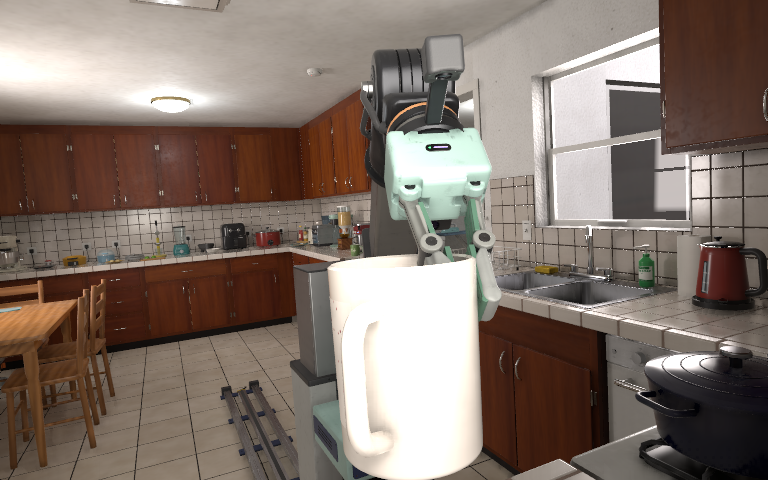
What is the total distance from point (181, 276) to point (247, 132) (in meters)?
1.808

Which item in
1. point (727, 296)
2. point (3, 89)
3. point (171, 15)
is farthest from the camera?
point (3, 89)

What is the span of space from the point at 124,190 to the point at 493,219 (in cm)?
398.0

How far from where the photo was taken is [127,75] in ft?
10.960

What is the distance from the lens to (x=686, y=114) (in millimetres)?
1595

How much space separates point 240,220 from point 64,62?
117.27 inches

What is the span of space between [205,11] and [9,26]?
100.9cm

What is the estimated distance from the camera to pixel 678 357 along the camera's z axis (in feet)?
2.545

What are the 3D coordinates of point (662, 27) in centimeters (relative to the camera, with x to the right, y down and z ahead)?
(97.6, -74.4, 165.6)

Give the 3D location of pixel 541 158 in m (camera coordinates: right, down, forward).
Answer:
(0.904, -0.468, 2.714)

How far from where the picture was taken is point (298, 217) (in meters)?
6.133

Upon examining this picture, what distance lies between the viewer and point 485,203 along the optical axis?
3129mm

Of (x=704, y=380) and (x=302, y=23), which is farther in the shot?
(x=302, y=23)

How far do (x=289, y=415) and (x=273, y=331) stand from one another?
2.264 m

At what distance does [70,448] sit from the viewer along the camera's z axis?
2828 millimetres

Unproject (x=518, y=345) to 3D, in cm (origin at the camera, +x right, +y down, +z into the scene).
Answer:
(58.4, 45.8, 205.4)

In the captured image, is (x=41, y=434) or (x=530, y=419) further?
(x=41, y=434)

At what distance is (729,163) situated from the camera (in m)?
1.774

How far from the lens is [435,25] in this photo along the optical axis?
2.760 m

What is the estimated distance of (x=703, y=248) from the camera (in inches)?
65.06

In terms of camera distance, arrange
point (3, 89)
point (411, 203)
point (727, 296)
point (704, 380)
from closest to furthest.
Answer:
point (411, 203) < point (704, 380) < point (727, 296) < point (3, 89)

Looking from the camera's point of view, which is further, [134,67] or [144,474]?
[134,67]

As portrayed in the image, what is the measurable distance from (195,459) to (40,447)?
864mm
